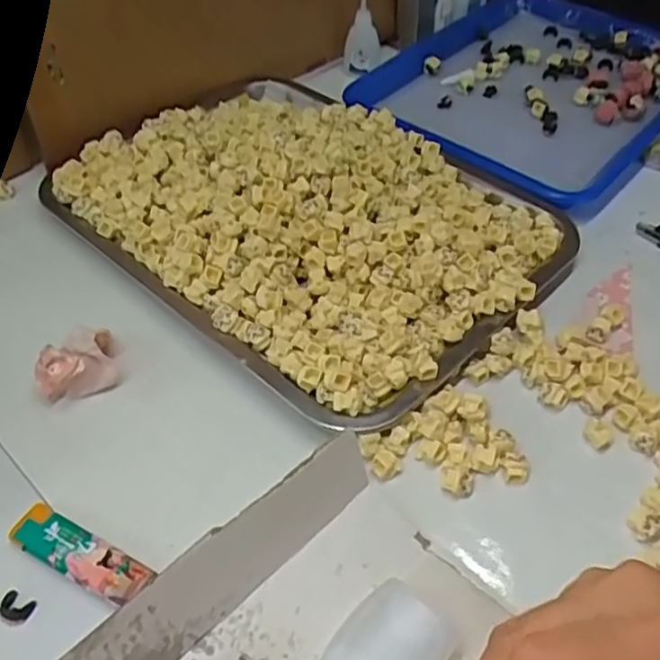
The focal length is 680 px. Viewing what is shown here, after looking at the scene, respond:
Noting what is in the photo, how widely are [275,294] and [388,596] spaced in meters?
0.200

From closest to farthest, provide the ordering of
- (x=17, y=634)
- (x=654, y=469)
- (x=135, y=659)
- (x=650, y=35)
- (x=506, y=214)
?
(x=135, y=659) < (x=17, y=634) < (x=654, y=469) < (x=506, y=214) < (x=650, y=35)

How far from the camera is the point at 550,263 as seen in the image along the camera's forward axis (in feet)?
1.567

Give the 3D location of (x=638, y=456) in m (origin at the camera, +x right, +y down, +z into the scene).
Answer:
(0.176, 0.072, 0.385)

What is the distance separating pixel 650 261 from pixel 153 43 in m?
0.584

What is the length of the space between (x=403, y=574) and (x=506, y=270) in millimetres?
218

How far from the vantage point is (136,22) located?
2.491ft

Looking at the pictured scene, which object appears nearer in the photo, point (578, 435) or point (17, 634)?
point (17, 634)

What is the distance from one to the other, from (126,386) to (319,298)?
0.134 meters

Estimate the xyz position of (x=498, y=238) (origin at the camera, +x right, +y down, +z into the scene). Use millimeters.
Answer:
(117, -63, 469)

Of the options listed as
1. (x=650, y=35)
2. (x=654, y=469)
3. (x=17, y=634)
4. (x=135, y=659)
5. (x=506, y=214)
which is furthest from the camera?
(x=650, y=35)

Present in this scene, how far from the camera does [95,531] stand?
1.156ft

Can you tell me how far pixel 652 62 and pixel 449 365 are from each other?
1.542 feet

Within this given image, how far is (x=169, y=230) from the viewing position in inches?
18.25

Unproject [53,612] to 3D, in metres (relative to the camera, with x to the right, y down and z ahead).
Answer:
(-0.133, 0.136, 0.325)

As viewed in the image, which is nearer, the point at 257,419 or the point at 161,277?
the point at 257,419

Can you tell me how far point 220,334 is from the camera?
16.47 inches

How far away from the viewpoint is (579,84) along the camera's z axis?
26.25 inches

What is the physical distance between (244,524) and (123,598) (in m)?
0.070

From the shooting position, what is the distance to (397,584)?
1.007 ft

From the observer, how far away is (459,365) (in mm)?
416

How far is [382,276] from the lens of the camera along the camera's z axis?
0.447 meters

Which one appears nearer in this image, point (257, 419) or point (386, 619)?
point (386, 619)
